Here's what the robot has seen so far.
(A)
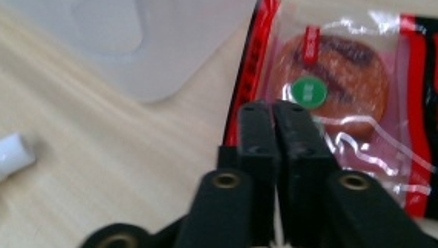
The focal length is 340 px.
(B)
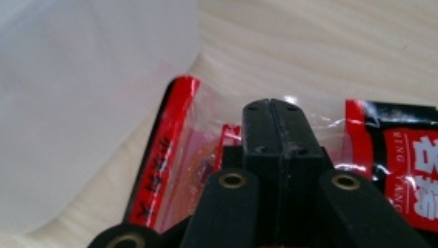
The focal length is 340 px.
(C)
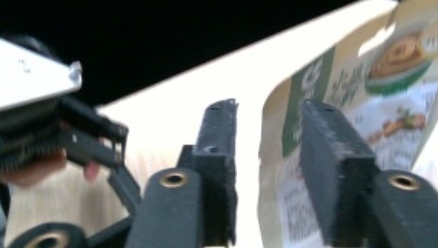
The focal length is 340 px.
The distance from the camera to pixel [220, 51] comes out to 1.094 metres.
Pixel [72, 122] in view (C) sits 0.256 metres from the camera.
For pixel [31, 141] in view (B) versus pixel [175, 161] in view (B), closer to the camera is pixel [31, 141] in view (B).
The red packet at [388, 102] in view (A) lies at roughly 0.158 metres from the camera.
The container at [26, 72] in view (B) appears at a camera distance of 0.093 metres.
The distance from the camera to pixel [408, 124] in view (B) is 0.142 metres.
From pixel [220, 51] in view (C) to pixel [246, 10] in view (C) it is 0.158 metres.
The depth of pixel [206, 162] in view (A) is 0.170 metres.
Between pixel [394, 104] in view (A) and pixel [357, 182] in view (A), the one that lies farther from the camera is pixel [394, 104] in view (A).
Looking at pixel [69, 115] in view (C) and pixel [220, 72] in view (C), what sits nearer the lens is pixel [69, 115] in view (C).
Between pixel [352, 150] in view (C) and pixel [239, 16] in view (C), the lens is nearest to pixel [352, 150] in view (C).
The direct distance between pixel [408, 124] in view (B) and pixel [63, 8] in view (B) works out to 0.139 metres.
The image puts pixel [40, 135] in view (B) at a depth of 0.111 metres.
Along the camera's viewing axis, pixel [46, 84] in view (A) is 0.204 metres out.
